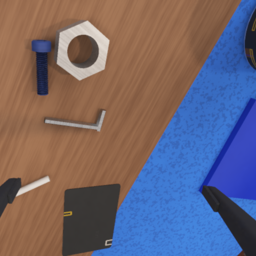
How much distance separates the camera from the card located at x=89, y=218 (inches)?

9.4 inches

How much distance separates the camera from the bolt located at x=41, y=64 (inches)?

6.0 inches

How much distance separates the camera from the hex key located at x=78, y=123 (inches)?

7.4 inches

